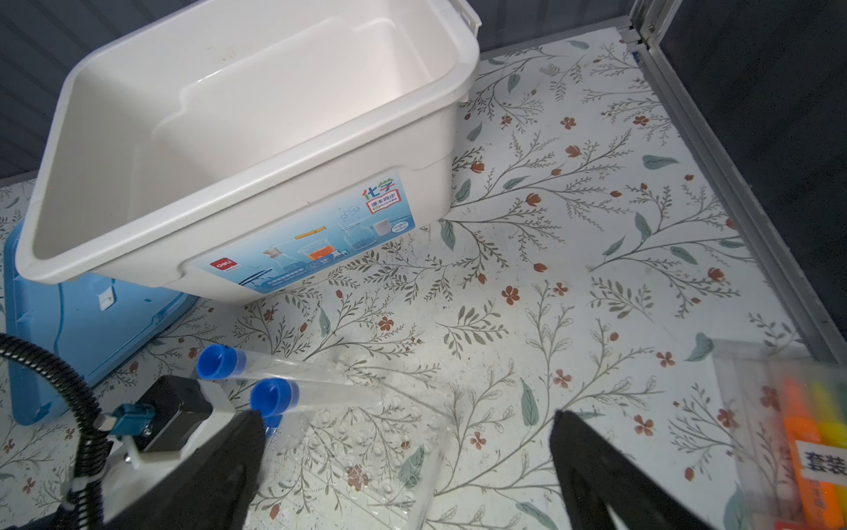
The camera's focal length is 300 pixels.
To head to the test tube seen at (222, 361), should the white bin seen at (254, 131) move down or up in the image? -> down
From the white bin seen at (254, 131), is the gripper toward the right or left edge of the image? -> right
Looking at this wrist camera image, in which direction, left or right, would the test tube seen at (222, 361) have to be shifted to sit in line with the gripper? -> right
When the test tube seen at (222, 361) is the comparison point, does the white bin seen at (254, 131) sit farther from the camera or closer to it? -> farther
